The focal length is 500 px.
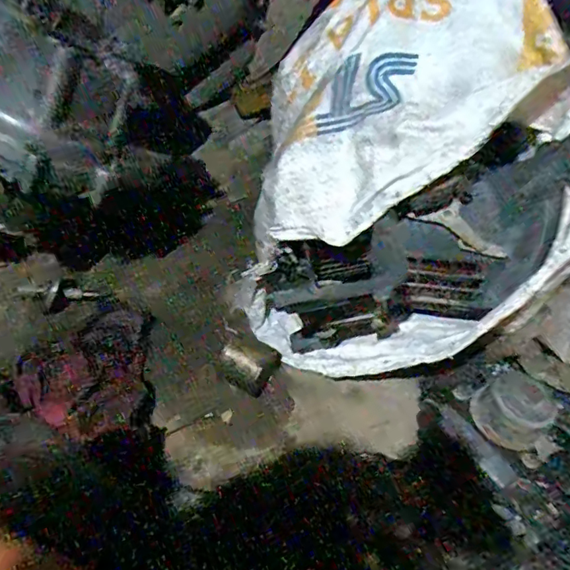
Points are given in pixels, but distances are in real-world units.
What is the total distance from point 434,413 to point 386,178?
0.937 ft

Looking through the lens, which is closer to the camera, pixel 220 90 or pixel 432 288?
pixel 220 90

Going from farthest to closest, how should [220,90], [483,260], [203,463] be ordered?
[203,463] > [483,260] > [220,90]

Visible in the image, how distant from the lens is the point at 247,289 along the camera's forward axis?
64.8cm

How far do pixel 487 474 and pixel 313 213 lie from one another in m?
0.36

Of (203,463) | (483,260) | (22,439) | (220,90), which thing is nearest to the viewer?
(220,90)

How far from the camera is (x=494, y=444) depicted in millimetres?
561

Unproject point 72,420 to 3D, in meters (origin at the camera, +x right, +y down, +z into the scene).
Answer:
(-0.257, 0.164, 0.596)

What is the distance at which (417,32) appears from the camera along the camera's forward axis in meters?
0.61

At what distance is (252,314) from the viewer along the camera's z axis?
2.248 feet

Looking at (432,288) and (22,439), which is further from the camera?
(432,288)

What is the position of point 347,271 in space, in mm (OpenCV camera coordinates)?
(79, -16, 627)

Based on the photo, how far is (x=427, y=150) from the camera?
0.55 m

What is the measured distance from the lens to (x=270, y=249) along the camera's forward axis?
60.0 cm

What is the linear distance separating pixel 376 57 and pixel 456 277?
11.20 inches

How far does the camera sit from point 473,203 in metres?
0.58

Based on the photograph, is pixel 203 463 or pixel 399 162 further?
pixel 203 463

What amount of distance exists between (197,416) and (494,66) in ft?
1.86

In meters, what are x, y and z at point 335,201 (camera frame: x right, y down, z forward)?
(0.060, -0.099, 0.600)

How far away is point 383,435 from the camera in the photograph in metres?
0.72

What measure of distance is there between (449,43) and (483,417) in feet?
1.45

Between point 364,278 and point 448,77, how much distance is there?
256 millimetres

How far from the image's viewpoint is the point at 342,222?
1.944 feet
